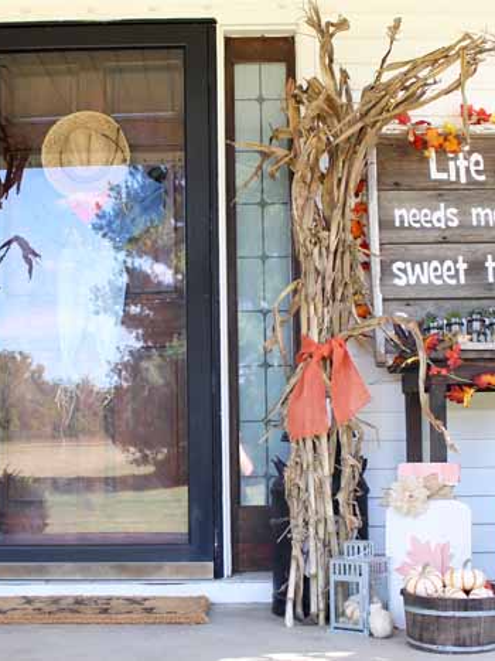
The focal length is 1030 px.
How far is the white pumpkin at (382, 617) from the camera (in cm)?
334.0
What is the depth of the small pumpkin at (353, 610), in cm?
340.0
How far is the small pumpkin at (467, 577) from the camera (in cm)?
315.2
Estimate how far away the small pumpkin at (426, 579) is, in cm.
316.8
